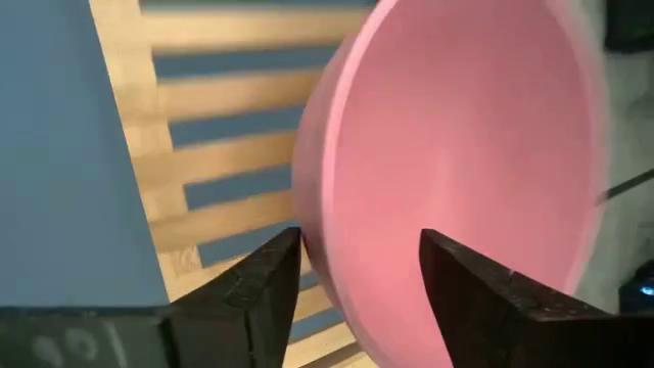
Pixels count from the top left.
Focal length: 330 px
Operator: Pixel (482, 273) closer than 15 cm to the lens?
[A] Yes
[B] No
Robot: A
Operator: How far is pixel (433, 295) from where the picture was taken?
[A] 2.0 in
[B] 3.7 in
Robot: B
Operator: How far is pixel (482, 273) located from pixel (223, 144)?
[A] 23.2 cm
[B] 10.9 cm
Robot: B
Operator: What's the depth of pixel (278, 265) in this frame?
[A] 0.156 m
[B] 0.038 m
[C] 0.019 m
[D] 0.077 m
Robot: D
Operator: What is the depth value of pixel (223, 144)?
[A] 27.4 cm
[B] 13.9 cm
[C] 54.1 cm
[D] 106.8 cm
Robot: B
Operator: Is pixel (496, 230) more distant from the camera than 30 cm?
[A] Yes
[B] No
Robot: B
